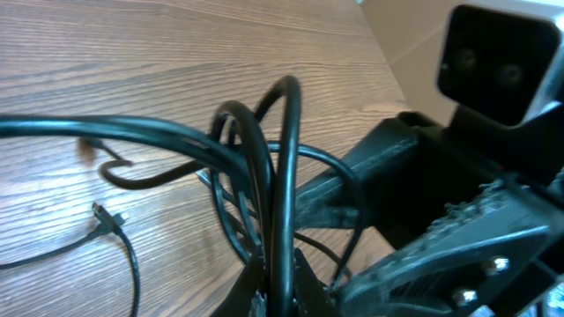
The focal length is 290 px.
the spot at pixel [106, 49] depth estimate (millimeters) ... 351
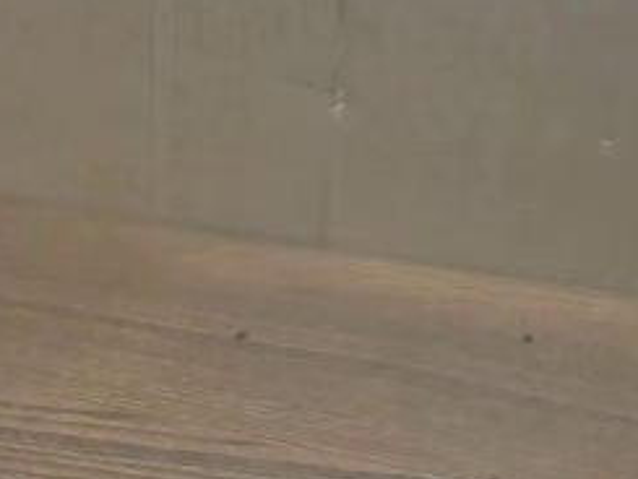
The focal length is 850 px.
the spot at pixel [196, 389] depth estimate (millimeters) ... 474
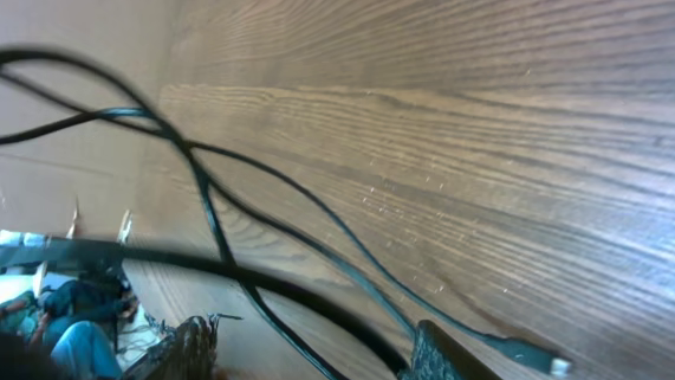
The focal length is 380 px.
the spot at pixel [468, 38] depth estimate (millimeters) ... 277
